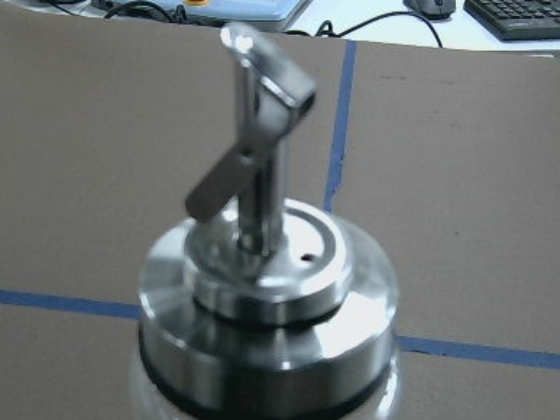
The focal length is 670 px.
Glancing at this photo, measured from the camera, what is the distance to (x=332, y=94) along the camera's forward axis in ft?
1.88

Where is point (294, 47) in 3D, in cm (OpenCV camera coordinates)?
(1.4, -15.6, 65.1)

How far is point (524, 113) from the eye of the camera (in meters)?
0.56

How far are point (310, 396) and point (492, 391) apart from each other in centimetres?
23.0

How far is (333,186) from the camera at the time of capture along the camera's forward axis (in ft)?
1.51

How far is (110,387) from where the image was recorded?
12.22 inches

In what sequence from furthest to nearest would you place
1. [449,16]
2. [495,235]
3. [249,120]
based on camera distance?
1. [449,16]
2. [495,235]
3. [249,120]

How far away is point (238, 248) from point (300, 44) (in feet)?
1.82

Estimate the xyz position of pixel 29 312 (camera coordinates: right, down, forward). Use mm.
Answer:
(-131, 53, 347)

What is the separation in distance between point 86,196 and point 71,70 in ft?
0.64

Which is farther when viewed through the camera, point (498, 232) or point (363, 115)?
point (363, 115)

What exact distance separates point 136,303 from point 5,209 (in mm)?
124

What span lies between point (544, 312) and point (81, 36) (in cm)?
48.7

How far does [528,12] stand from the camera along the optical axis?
1013 millimetres

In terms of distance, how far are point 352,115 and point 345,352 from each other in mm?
440

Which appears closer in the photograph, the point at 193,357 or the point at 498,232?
the point at 193,357

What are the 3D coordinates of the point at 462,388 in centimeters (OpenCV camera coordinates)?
(8.8, 8.7, 32.0)

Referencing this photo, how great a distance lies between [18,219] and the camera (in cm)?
41.2

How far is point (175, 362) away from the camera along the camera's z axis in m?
0.12

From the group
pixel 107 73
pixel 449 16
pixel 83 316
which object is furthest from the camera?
pixel 449 16

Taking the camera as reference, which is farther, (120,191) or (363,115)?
(363,115)

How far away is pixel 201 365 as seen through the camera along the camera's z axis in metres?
0.12

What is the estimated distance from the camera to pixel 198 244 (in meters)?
0.13
